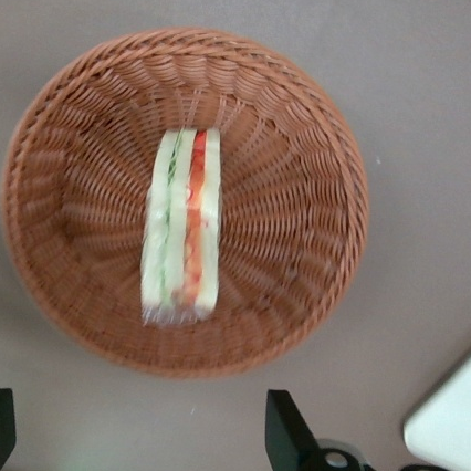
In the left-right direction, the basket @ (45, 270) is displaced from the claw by 103 millimetres to the left.
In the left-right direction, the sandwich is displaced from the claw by 18 millimetres to the right.
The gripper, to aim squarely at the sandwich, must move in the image up.
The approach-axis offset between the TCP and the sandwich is 144 millimetres.
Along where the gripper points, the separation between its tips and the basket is 228 millimetres.
